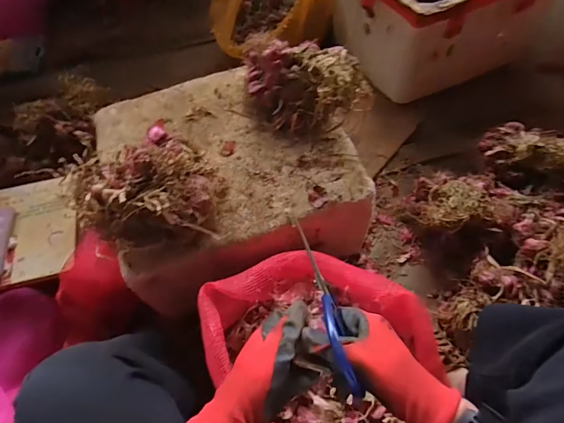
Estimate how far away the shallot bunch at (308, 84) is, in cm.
64.4
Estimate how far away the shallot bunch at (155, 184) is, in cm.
57.6
